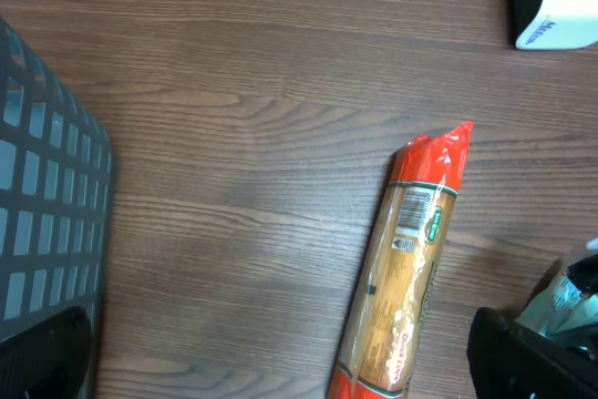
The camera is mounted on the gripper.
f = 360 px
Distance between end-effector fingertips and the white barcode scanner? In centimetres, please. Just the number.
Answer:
43.5
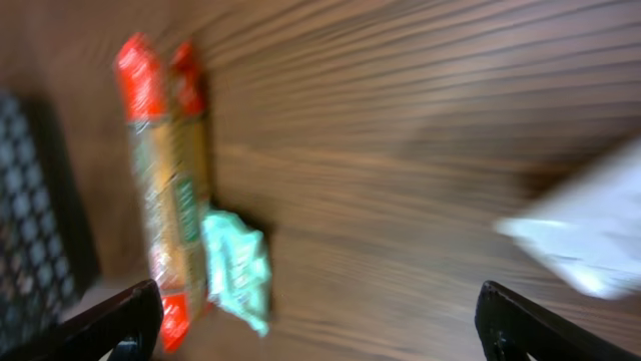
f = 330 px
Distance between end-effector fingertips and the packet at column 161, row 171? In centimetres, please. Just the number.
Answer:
25.8
